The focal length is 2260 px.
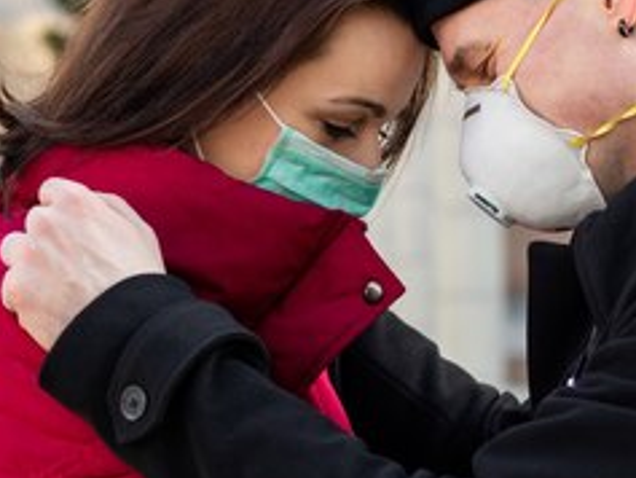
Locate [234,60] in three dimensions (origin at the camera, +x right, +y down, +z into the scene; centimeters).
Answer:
(-8, -16, 207)

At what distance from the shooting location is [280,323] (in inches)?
80.3

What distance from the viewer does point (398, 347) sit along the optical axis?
248 centimetres

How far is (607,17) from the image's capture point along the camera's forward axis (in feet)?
6.61

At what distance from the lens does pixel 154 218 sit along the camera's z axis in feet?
6.62

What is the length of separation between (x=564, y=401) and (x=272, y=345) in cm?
34

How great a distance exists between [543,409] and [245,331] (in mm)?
250

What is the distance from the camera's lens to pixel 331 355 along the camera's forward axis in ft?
6.67

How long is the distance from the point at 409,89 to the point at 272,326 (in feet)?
1.02

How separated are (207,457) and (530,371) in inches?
23.5

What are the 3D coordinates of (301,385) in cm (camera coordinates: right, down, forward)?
(-1, 13, 207)

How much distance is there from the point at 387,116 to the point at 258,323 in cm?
28

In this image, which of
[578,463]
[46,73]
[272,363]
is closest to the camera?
[578,463]

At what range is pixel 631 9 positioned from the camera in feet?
6.55

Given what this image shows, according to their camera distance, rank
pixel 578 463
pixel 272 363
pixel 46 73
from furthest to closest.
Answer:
pixel 46 73 → pixel 272 363 → pixel 578 463

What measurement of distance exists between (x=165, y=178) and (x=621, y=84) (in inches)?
16.8

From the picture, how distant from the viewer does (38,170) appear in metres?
2.13

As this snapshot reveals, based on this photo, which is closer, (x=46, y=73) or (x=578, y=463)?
(x=578, y=463)

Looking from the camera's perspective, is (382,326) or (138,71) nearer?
(138,71)

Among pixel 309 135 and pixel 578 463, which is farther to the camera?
pixel 309 135

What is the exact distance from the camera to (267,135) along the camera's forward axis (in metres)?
2.14

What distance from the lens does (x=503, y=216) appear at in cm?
234

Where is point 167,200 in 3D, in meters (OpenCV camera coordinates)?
(-0.13, -0.03, 2.02)
